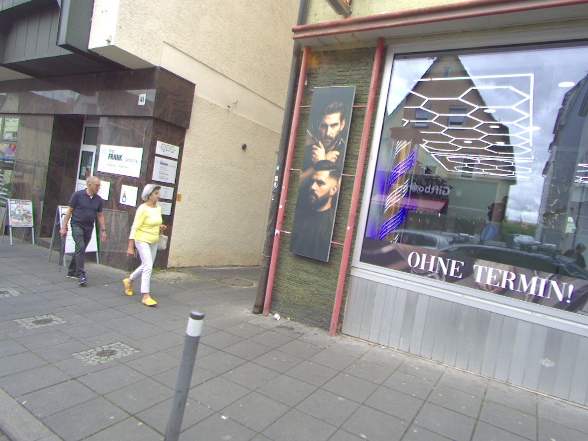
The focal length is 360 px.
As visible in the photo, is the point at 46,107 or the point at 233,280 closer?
the point at 233,280

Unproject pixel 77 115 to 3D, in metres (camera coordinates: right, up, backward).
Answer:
(-4.68, 2.19, -8.18)

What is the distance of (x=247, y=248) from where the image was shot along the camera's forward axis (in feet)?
31.1

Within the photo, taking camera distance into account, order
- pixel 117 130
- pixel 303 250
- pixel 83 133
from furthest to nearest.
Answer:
1. pixel 83 133
2. pixel 117 130
3. pixel 303 250

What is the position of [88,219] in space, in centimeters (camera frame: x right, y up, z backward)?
(-331, 1, -605)

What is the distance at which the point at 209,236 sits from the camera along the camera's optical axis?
8.34 metres

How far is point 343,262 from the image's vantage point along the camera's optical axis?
14.2 ft

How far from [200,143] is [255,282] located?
303 centimetres

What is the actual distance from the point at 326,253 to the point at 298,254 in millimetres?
417

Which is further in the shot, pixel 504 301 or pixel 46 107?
pixel 46 107

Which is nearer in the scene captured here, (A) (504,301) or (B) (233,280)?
(A) (504,301)

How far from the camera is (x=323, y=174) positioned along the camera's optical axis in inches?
181

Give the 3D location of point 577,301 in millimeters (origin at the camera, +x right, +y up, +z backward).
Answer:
(2585, -714, -3153)

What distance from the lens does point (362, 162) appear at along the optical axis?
14.0 ft

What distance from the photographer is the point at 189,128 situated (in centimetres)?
741

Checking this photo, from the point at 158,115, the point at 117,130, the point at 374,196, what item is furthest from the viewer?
the point at 117,130

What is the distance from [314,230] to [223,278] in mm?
3327

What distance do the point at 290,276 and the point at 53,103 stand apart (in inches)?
295

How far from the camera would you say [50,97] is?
8915mm

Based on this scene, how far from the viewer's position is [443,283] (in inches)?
150

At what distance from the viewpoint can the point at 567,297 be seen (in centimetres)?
322

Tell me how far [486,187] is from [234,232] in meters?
8.33

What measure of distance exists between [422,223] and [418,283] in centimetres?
73
